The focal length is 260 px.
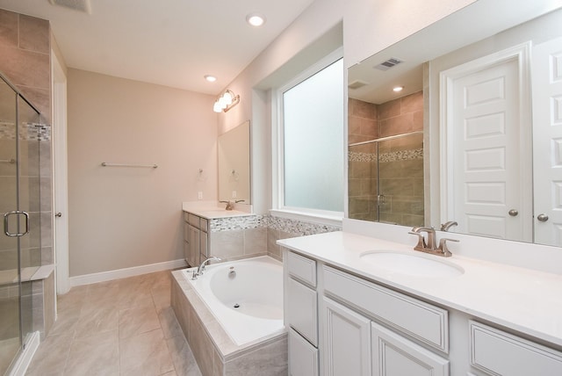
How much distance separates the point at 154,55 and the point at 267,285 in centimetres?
265

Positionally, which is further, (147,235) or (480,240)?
(147,235)

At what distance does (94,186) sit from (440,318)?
3635mm

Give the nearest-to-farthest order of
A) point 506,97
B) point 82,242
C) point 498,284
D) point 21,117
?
point 498,284 → point 506,97 → point 21,117 → point 82,242

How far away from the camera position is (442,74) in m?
1.26

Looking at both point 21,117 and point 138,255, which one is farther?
point 138,255

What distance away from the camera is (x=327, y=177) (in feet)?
7.55

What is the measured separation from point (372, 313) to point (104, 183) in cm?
340

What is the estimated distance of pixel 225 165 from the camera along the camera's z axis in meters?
3.66

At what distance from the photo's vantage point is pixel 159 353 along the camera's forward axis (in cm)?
180

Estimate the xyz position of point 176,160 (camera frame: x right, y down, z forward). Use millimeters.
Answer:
(-1459, -388, 3613)

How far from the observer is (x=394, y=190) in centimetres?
151

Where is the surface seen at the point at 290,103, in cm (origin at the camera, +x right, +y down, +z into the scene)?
(10, -93, 284)

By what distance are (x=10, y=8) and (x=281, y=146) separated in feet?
8.09

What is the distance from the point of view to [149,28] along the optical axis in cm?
228

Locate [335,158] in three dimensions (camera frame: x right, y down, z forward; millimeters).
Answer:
(474, -254, 2227)

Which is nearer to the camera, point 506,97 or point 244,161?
point 506,97

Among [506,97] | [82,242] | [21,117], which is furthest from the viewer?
[82,242]

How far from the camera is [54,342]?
76.2 inches

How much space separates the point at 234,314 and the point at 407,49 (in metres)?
1.86

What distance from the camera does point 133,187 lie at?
132 inches

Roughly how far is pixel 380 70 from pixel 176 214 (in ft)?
10.2

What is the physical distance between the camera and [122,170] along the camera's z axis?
10.8 ft
